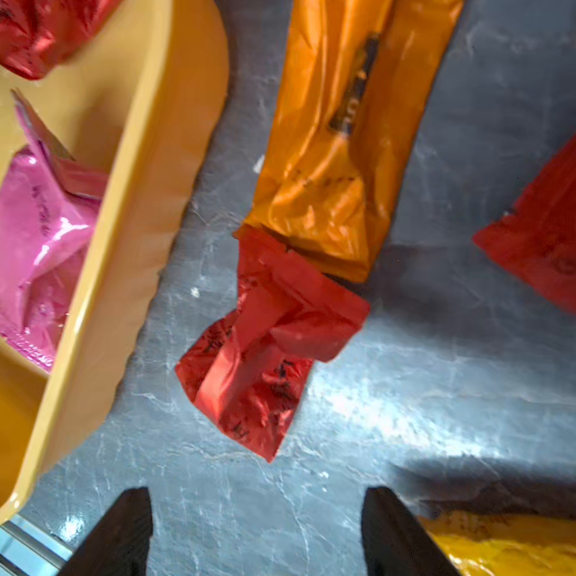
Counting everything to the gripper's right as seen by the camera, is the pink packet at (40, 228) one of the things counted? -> no
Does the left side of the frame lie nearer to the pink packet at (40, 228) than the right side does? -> yes
